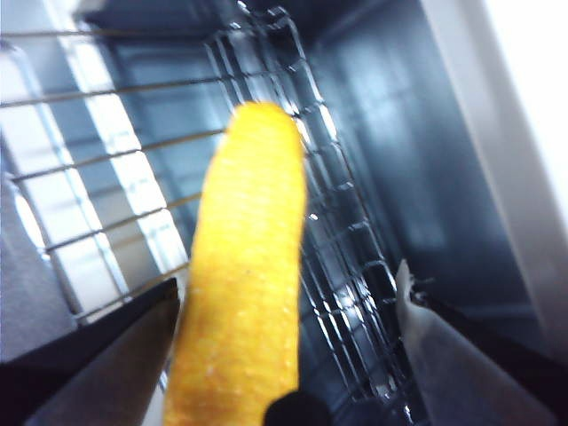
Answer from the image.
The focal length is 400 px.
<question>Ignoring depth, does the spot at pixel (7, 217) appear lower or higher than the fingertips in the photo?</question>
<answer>Higher.</answer>
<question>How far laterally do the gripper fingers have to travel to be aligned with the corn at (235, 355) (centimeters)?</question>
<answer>1.5 cm left.</answer>
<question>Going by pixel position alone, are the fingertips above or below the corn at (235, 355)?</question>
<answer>Above.</answer>
